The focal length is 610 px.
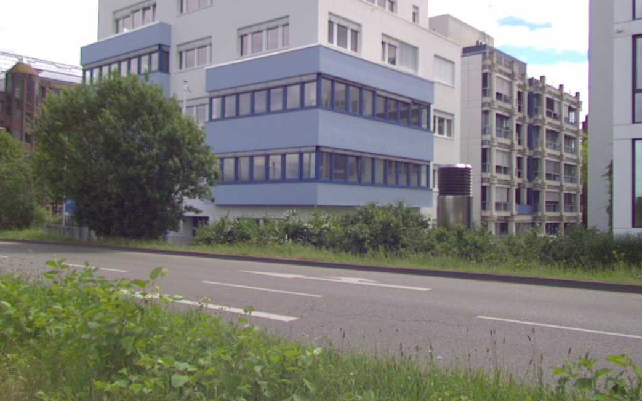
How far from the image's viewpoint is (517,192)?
68040mm

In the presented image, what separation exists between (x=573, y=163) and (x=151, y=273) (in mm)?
73987

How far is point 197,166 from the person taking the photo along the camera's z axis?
21874 mm

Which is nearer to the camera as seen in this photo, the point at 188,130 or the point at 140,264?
the point at 140,264

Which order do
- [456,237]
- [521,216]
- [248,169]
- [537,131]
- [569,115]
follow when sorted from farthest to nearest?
[569,115] → [537,131] → [521,216] → [248,169] → [456,237]

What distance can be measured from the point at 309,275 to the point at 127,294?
4.05 m

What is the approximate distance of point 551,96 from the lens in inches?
2805

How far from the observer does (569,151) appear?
2982 inches

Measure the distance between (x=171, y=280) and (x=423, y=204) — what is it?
28.2m

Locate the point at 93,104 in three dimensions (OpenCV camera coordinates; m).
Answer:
(-8.10, -3.32, 21.70)

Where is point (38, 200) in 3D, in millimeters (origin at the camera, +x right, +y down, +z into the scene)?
(-12992, 22, 28111)

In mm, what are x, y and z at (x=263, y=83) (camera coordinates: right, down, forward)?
(-3176, -6237, 33542)

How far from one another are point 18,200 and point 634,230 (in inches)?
971

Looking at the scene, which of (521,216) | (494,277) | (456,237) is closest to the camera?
(494,277)

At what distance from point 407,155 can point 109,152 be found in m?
20.6

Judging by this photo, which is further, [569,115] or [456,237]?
[569,115]

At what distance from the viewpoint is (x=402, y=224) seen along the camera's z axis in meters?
22.3

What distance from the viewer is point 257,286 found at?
440 inches

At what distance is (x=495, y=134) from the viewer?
58.7m

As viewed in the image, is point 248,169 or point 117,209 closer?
point 117,209

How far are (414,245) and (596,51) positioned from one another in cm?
1327

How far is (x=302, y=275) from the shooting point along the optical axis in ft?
42.3

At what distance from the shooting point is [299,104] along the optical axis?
1255 inches
